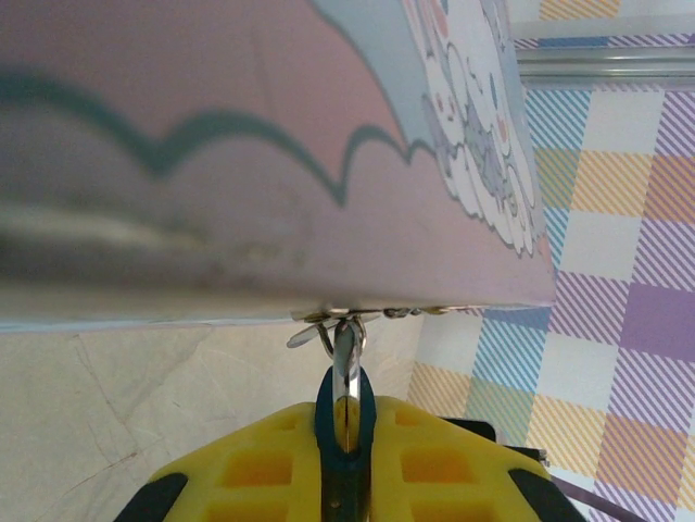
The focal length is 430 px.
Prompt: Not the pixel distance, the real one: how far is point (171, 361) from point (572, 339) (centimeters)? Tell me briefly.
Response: About 57.5 centimetres, straight-line.

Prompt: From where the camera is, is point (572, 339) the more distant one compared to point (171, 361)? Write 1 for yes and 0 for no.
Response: 1

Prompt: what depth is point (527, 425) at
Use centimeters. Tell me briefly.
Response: Around 59.5 centimetres.

